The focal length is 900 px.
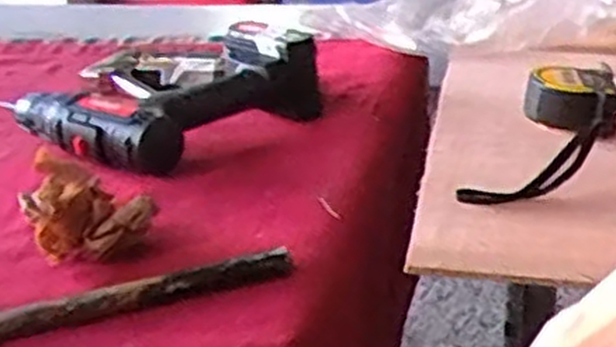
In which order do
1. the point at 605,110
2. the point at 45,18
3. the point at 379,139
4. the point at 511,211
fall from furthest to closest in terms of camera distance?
the point at 45,18, the point at 379,139, the point at 605,110, the point at 511,211

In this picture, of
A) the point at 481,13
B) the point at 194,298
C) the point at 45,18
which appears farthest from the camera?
the point at 45,18

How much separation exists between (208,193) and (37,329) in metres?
0.200

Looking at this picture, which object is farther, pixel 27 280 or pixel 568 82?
pixel 568 82

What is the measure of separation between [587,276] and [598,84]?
0.225 meters

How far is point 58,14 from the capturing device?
1328mm

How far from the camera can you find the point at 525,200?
1.875 ft

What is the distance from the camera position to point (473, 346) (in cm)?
170.8

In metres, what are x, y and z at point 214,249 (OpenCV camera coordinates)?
(-0.061, 0.049, 0.582)

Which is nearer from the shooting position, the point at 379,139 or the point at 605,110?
the point at 605,110

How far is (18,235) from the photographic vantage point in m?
0.613

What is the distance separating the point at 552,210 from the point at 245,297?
201mm

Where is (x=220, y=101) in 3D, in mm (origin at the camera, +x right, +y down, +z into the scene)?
(-72, -59, 737)

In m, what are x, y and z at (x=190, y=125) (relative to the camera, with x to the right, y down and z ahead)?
(-0.093, -0.038, 0.711)

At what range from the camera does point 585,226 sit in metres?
0.549

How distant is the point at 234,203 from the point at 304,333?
18.3cm

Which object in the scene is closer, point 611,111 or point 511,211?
point 511,211

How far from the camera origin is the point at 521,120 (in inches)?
27.24

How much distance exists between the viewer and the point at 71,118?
0.714 meters

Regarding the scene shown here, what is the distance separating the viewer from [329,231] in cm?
59.3

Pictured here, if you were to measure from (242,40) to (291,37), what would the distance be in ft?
0.155

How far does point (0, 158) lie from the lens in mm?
750

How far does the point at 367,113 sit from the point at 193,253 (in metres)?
0.259
